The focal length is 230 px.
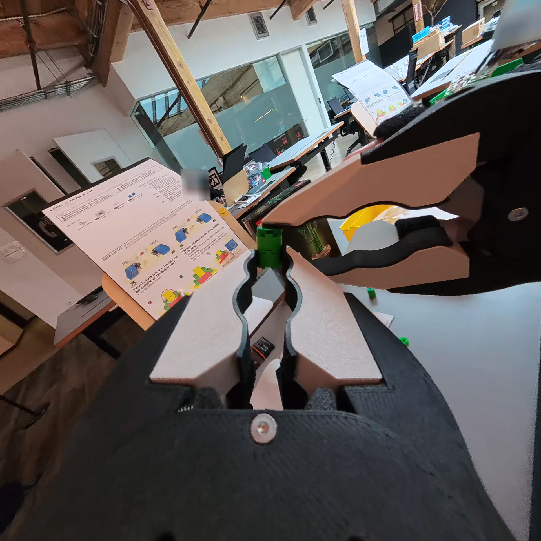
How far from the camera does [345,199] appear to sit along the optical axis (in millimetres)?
109

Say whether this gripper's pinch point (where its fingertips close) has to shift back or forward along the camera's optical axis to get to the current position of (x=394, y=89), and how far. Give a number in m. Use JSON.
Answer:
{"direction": "forward", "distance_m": 1.089}

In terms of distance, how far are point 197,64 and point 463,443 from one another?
5.676 meters

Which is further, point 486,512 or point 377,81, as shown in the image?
point 377,81

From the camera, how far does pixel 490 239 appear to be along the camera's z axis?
0.105 meters

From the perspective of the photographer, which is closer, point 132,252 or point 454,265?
point 454,265

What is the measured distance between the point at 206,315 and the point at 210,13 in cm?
630.5

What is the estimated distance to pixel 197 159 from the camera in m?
4.220

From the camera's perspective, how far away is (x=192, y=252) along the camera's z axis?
550mm

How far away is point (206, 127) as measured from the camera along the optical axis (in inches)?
115.23

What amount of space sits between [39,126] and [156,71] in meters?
1.903

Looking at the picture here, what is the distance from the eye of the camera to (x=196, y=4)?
394.2 centimetres

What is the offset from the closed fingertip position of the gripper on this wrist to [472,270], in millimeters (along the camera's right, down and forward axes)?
(104, 15, -37)

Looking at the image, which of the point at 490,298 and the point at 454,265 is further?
the point at 490,298

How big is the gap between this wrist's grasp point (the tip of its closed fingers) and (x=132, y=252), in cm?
45.4

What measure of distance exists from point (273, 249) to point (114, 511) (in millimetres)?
114

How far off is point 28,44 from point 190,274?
12.861 ft

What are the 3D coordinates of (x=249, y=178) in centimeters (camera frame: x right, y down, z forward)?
(-21.4, -93.4, 231.1)

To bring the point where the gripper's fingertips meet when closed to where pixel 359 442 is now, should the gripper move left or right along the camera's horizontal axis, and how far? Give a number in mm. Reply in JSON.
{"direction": "right", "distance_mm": 19}

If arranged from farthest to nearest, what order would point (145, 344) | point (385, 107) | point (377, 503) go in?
point (385, 107), point (145, 344), point (377, 503)

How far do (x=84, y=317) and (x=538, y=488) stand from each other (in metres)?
1.872

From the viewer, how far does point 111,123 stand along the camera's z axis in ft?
12.478

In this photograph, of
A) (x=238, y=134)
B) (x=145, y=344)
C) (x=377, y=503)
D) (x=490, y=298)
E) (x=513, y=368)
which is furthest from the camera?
(x=238, y=134)

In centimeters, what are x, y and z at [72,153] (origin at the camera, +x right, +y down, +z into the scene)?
(-284.1, -167.3, 325.8)

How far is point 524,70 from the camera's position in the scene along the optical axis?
0.260 ft

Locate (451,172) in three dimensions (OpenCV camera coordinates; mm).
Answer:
(73, -40, 92)

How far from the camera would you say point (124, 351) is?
97.78 inches
